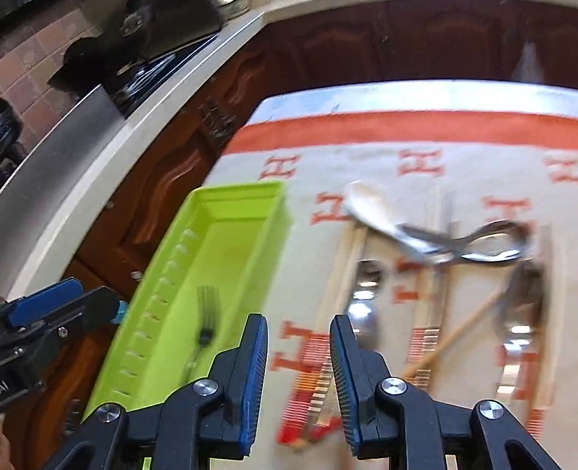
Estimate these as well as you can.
quick q: the surface at (x=140, y=68) under 0.5 metres from the cam?
no

What distance is the surface at (x=170, y=174) from the camera at (m)?
0.563 metres

How far are the surface at (x=546, y=219) and the surface at (x=170, y=174) from each other (m)?
0.571 metres

What's the depth to the surface at (x=546, y=219) (m)?
0.236 metres

What's nearer the camera in this picture, the surface at (x=273, y=165) or the surface at (x=340, y=215)?
the surface at (x=340, y=215)

camera to the surface at (x=416, y=298) distance pls
(Unit: m)
0.244 metres

